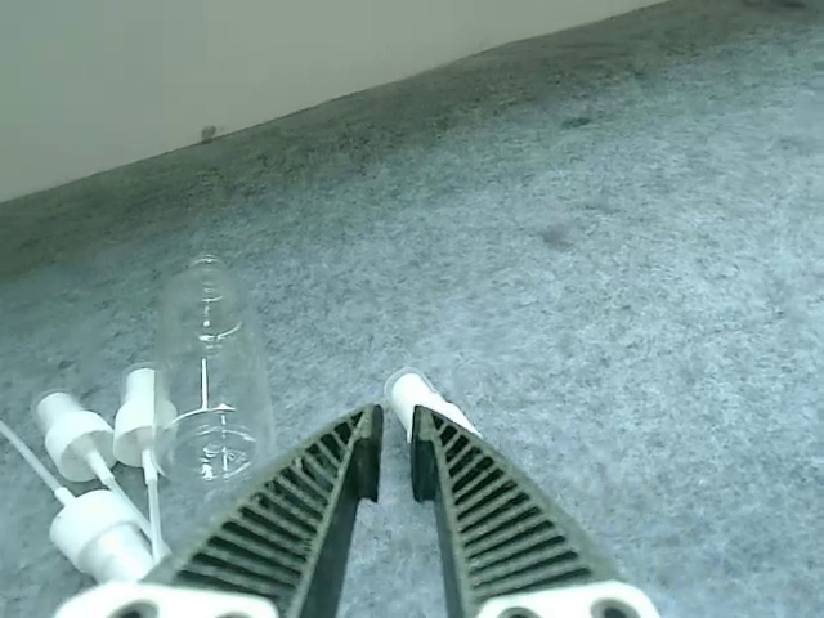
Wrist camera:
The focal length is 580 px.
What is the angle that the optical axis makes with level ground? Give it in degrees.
about 45°

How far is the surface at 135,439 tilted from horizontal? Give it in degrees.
about 63°

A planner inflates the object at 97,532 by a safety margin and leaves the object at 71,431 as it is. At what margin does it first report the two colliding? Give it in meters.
about 0.021 m

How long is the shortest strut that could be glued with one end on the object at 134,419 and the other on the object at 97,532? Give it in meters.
about 0.016 m

